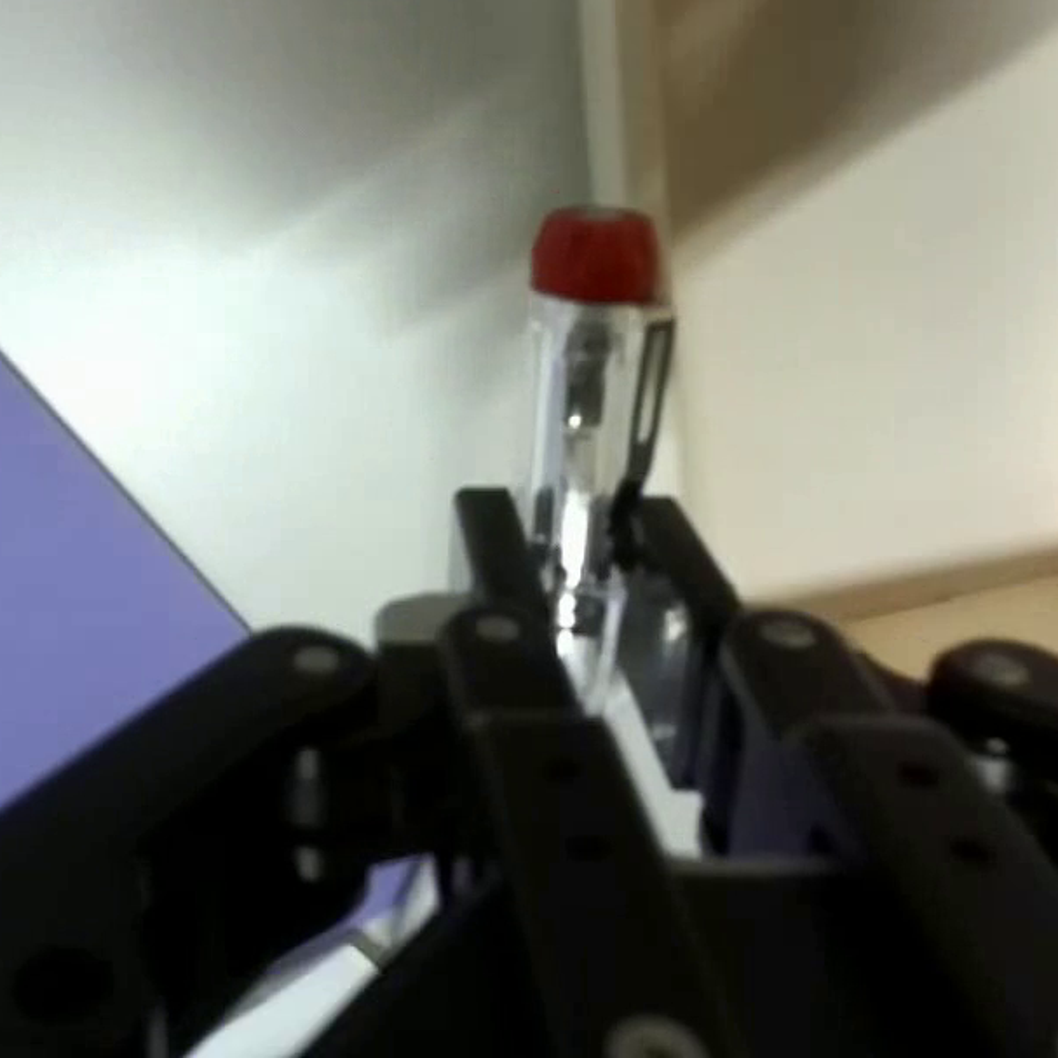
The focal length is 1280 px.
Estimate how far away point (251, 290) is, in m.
0.218
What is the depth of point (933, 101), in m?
0.206
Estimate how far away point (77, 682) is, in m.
0.253
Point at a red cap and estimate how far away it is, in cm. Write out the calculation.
Position in the image: (596, 260)
Edge pixels: (532, 256), (661, 256)
Size in the image = 661 − 532 = 129 px
Real size ≈ 1.6 cm
Distance from the camera = focal length × real size ÷ size in the image = 1280 × 1.6 ÷ 129 = 15.9 cm
